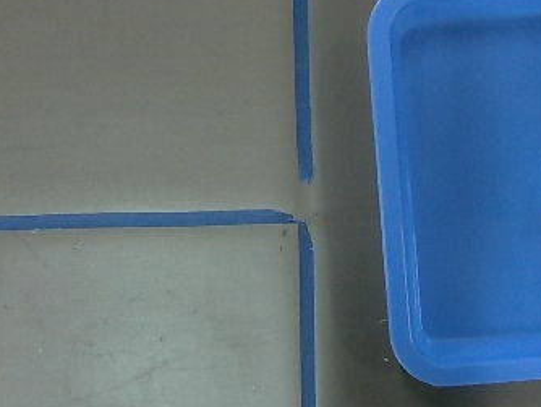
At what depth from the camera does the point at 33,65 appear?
523 millimetres

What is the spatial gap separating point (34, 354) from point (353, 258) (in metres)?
0.232

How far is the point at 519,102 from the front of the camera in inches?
20.00

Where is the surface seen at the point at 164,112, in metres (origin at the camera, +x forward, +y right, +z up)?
(0.520, -0.072, 0.062)

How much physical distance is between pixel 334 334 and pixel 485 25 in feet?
0.772

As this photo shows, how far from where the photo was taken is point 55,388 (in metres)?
0.529

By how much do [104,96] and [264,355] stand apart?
0.688ft

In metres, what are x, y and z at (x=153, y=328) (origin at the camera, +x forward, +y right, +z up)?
(0.525, -0.082, -0.087)

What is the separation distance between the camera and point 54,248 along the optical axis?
526 mm

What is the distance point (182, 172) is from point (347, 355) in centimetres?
17.1

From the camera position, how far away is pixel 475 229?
0.512 meters

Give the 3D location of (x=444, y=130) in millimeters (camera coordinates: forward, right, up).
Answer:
(511, 119, 50)

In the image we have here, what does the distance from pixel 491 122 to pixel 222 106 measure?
18.4 cm

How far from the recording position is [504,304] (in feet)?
1.681

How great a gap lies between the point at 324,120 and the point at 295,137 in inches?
0.90

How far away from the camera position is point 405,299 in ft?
1.592

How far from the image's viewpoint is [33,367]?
530 mm

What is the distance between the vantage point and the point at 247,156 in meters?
0.519
